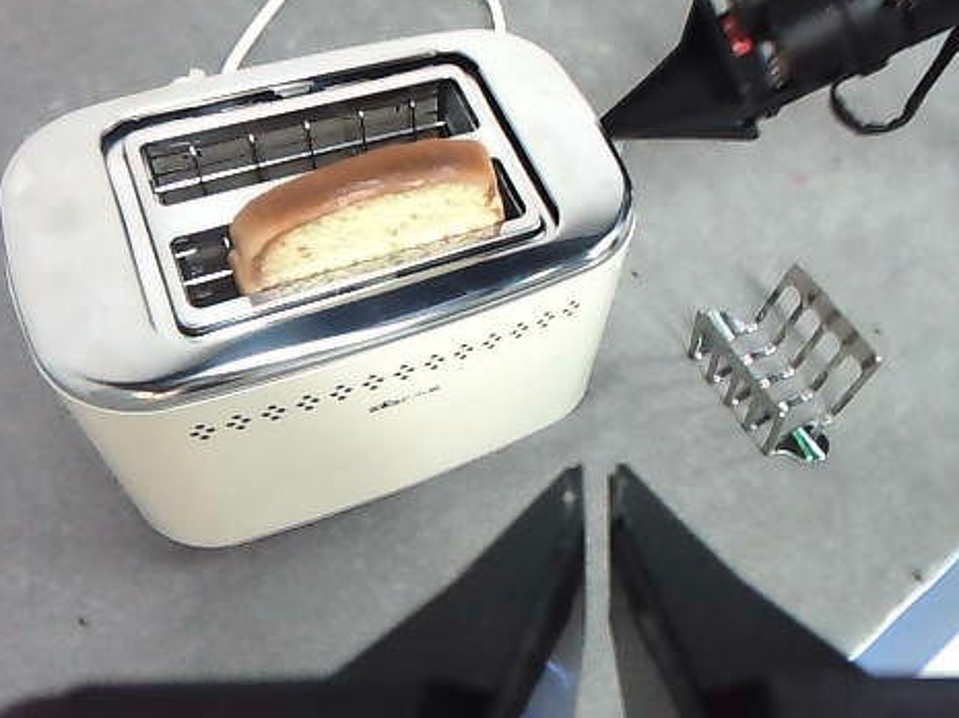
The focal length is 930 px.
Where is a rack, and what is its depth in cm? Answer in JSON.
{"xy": [782, 355], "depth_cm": 59.6}
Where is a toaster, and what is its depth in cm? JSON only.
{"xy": [337, 399], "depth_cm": 38.1}
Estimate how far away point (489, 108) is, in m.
0.431
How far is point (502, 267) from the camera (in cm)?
38.2
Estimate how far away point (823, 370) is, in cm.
58.6
